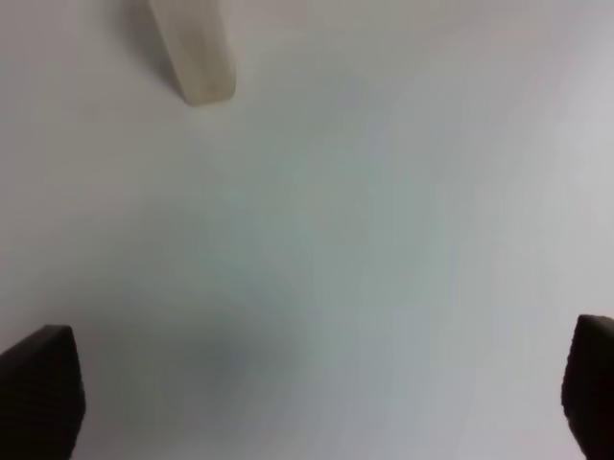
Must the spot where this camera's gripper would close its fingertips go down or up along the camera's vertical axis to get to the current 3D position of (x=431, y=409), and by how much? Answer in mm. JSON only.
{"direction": "down", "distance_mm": 68}

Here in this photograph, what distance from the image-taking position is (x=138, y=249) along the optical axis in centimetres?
36.4

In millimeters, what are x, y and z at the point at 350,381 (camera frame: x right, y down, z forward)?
(23, 85, 328)

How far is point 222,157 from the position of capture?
0.397 m

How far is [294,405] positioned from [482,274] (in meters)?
0.139

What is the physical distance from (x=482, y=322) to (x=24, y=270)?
0.901 ft

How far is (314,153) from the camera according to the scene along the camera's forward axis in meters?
0.400

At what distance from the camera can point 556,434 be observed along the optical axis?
0.317 m

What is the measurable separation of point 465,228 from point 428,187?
0.037 meters

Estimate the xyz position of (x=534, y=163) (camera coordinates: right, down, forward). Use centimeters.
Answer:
(15.3, -4.6, 39.9)

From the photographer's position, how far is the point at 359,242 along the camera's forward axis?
0.368 m

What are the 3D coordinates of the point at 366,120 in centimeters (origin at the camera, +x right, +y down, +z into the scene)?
(4.1, -7.8, 41.4)

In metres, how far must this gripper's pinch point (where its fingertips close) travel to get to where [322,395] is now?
0.213

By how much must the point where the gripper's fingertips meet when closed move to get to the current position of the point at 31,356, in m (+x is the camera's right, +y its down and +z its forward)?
(-0.050, -0.008, -0.018)

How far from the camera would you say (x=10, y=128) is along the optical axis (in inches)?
15.99

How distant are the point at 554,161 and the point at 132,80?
30.3cm

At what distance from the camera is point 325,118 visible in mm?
414

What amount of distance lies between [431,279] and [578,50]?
22.9 centimetres

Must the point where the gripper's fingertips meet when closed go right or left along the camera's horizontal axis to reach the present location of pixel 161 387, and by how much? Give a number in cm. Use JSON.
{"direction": "left", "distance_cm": 8.4}

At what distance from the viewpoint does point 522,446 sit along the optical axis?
31.4cm

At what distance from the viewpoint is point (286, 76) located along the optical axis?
432mm

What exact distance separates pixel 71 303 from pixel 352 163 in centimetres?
19.7

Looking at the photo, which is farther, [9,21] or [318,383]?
[9,21]
